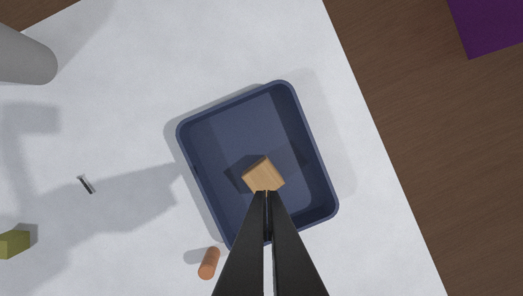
How far apart are the jaw tips and the block at (13, 243)?
A: 23.2 centimetres
B: 36.4 centimetres
B
Please state the horizontal and vertical adjustment that aligns the gripper's axis with the cylinder.
A: 6.9 centimetres to the right / 15.0 centimetres up
B: 6.9 centimetres to the left / 15.0 centimetres down
C: 6.9 centimetres to the left / 15.0 centimetres up
D: 6.9 centimetres to the right / 15.0 centimetres down
B
how much further does the gripper need to advance to be level with the tray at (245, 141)
A: 13.2 centimetres
B: 26.7 centimetres
C: 54.0 centimetres
A
Okay so which is closer to the fingers, the bolt or the cube at (263, 176)?
A: the bolt
B: the cube
B
Could you estimate how far the spot at pixel (37, 226) is from the fingertips of the gripper?
A: 18.4 centimetres
B: 35.6 centimetres
C: 134.4 centimetres
D: 69.2 centimetres
B
How far would the fingers have to move in a straight line to touch the spot at pixel (309, 133)?
A: 12.0 centimetres
B: 25.6 centimetres
A
